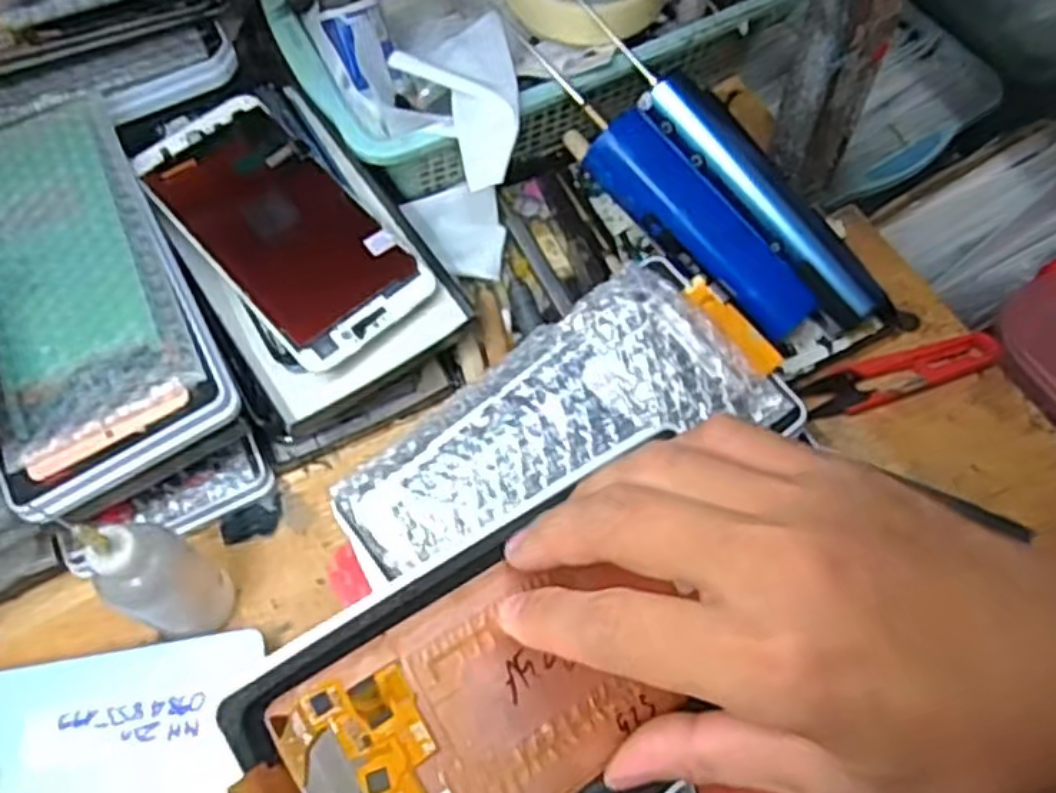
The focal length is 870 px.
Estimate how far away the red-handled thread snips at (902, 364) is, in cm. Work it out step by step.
Endpoints: (802, 397), (994, 338)
Real span ≈ 9.9 cm
Span in the image = sqrt((994 - 802)^2 + (397 - 338)^2) = 201 px
Depth = focal length * real span / span in the image = 870 * 9.9 / 201 = 42.9 cm
